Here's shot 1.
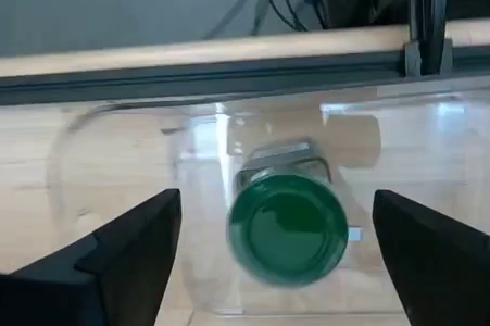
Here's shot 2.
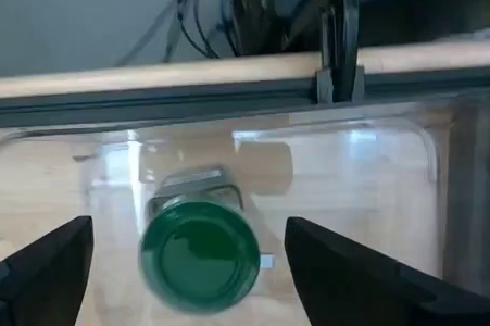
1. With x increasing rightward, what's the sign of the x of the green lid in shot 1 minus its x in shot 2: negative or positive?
positive
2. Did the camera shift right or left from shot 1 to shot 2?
right
